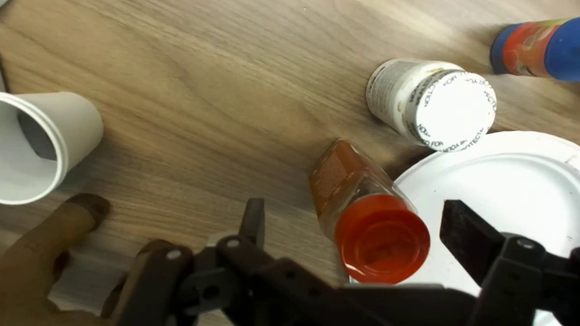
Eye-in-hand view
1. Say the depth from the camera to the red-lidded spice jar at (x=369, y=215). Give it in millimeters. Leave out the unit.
147
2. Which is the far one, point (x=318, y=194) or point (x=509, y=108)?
point (x=509, y=108)
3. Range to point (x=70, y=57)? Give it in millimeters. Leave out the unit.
223
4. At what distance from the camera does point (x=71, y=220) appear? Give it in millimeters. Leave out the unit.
227
